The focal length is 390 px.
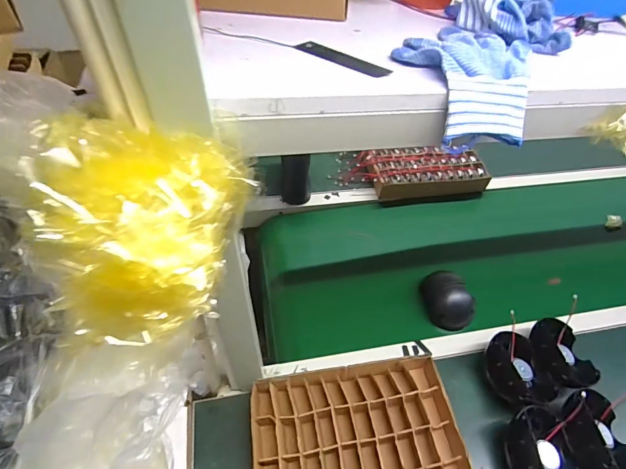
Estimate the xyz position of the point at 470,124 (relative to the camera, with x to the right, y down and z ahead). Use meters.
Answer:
(0.148, -0.101, 0.361)

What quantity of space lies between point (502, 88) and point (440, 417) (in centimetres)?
51.4

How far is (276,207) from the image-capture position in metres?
0.998

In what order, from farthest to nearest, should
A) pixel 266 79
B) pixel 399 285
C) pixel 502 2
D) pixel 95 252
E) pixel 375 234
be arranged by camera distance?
pixel 375 234 > pixel 399 285 > pixel 502 2 > pixel 266 79 > pixel 95 252

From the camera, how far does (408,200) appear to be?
40.07 inches

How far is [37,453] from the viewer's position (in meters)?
0.472

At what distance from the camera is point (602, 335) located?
76.4cm

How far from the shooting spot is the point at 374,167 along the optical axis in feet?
3.371

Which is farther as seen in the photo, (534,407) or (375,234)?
(375,234)

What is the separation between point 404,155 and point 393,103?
73.7 centimetres

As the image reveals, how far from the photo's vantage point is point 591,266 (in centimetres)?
109.5

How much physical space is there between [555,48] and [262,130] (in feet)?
1.088

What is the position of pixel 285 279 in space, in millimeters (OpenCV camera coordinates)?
(-58, 102, 872)

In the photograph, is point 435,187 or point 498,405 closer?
point 498,405

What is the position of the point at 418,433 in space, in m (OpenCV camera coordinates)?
(0.168, 0.315, 0.587)

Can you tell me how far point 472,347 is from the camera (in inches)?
27.48

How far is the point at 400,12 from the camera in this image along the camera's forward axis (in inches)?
19.85

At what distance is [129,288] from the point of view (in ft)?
0.649

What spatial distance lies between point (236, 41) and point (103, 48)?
182mm

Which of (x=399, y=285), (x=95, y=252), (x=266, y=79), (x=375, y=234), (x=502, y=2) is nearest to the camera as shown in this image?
(x=95, y=252)

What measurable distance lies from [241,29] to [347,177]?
0.646m

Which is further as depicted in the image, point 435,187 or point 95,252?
point 435,187

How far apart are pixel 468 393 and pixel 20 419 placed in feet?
2.203
